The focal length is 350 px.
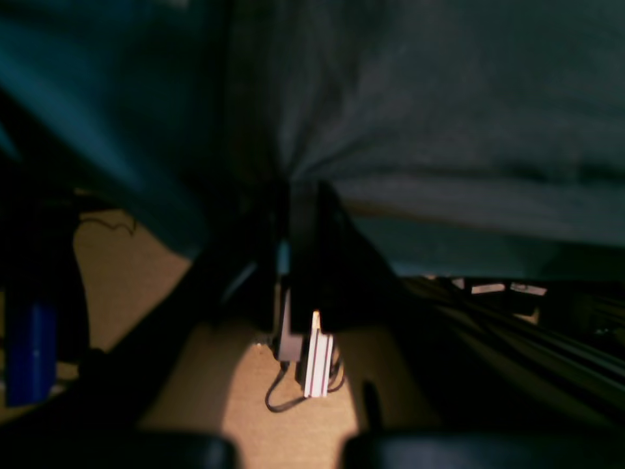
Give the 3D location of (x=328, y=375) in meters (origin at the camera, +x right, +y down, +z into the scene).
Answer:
(0.040, 0.366, 0.917)

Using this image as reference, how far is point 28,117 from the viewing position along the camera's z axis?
0.119 m

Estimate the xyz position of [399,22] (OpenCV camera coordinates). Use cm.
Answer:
(3.4, -8.4, 14.2)

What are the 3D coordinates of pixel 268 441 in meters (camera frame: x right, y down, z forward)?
(-0.121, 0.566, 0.956)

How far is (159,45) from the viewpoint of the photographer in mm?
130

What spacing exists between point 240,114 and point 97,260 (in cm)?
85.2

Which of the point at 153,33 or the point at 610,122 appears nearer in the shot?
the point at 153,33

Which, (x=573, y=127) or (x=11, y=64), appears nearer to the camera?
(x=11, y=64)

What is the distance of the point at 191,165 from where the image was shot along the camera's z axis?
0.135m

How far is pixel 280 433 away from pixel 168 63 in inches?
40.55

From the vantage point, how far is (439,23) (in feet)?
0.479

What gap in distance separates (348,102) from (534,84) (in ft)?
0.288

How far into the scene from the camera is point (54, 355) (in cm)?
18.2

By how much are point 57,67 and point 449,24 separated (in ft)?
0.498

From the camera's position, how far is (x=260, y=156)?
12.9cm

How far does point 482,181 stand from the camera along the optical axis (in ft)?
0.518

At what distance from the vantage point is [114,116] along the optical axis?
0.131 metres

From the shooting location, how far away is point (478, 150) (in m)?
0.157

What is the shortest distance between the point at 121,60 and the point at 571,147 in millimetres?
193

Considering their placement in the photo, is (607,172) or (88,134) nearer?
(88,134)
